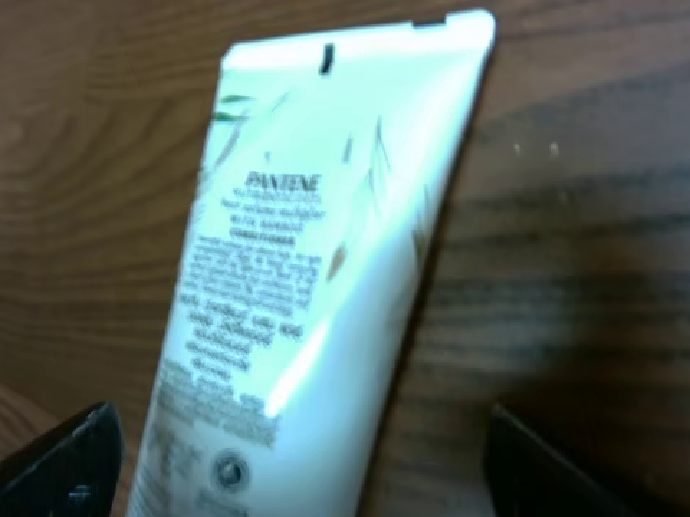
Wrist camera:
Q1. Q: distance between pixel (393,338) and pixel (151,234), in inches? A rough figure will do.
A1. About 4 in.

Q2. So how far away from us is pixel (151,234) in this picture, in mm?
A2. About 157 mm.

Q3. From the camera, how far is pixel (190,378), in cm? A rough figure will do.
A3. About 10 cm.

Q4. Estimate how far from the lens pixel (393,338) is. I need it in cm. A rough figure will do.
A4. About 10 cm.

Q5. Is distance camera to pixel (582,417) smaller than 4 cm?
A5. No.

